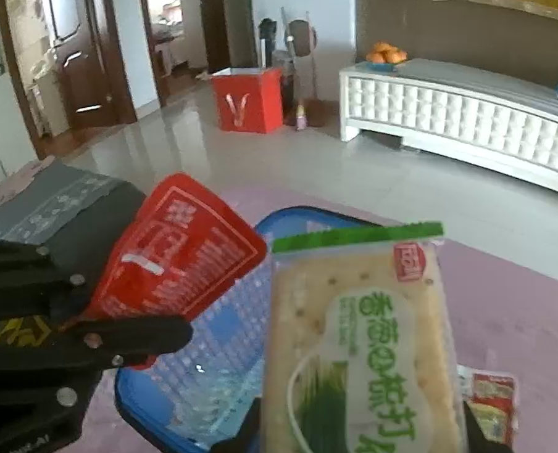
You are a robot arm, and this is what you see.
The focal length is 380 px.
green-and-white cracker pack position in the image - 365,384
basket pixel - 229,335
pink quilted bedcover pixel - pink quilted bedcover not found
